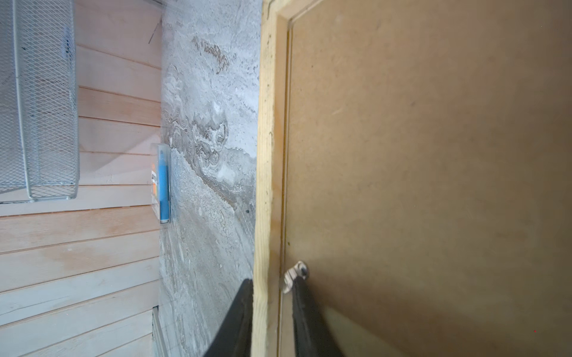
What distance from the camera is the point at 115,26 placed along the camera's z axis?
41.0 centimetres

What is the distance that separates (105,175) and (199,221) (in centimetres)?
34.9

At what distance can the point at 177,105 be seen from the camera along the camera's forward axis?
1.037 feet

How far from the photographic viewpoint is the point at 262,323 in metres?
0.11

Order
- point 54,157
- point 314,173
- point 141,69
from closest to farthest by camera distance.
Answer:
1. point 314,173
2. point 54,157
3. point 141,69

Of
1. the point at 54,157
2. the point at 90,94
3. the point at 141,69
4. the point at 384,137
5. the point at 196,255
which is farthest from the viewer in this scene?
the point at 141,69

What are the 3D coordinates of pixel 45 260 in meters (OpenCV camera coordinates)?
(-0.463, 0.164, 0.407)

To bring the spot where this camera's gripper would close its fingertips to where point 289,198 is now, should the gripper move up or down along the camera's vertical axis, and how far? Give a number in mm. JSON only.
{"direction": "up", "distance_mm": 40}

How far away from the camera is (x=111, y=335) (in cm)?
49.9

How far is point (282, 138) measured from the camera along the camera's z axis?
100 millimetres

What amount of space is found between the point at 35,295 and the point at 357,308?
640 millimetres

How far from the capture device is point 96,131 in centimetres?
42.1

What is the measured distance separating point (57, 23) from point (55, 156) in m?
0.20

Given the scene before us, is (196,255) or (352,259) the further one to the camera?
(196,255)

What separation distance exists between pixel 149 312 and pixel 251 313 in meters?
0.64

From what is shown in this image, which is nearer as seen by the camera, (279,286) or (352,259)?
(352,259)

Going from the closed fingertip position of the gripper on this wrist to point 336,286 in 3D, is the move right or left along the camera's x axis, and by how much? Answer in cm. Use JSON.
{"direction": "right", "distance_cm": 2.7}

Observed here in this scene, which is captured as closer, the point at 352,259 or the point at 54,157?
the point at 352,259

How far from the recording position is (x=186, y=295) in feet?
0.96

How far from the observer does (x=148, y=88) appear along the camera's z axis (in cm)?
46.3

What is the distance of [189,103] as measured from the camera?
10.45 inches

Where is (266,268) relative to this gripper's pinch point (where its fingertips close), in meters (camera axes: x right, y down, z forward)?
(-0.002, -0.005, 0.008)

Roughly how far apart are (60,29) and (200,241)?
376 mm

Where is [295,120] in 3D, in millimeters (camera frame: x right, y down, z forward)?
(11, -24, 95)

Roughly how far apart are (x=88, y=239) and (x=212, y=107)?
46.3cm

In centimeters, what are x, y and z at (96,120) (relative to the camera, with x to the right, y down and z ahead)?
(-36.7, -10.7, 41.8)

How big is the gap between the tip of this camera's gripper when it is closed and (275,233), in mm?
24
